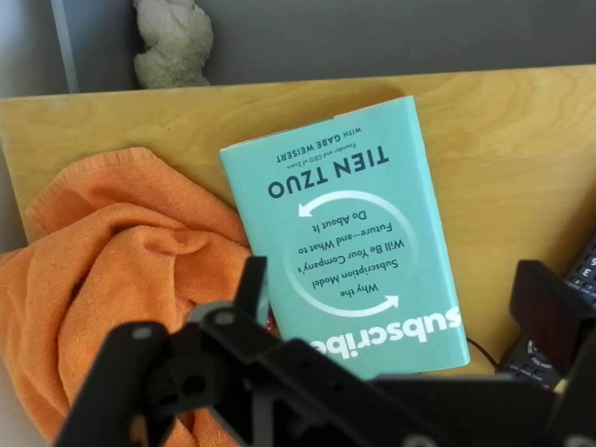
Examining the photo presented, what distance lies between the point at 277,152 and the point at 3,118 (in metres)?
0.272

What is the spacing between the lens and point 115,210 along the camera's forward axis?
0.396 m

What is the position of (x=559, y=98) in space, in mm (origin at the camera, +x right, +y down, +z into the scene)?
(199, -95, 345)

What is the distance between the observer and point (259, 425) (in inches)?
3.85

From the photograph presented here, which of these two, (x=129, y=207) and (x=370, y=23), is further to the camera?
(x=370, y=23)

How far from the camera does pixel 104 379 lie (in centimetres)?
9.2

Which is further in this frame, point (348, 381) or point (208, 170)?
point (208, 170)

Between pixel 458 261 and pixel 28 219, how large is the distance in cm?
42.0

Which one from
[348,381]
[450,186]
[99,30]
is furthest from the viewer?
[99,30]

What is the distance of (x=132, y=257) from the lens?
14.73 inches

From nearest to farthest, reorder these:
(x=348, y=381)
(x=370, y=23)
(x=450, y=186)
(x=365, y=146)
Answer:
(x=348, y=381) < (x=365, y=146) < (x=450, y=186) < (x=370, y=23)

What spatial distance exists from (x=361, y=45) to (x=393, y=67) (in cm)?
4.9

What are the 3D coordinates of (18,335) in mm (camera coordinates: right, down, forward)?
(-252, 101, 415)

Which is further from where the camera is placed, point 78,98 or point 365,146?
point 78,98

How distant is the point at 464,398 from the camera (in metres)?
0.090

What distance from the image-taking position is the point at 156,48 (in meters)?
0.555

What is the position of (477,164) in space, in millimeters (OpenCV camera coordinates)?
(147, -48, 371)

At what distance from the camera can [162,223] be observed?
1.354 ft

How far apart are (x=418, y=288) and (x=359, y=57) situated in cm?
33.0

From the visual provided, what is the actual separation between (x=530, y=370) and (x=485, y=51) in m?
0.372

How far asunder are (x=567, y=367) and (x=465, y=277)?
0.935ft

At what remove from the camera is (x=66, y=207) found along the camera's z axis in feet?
1.449

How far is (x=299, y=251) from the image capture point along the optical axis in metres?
0.393
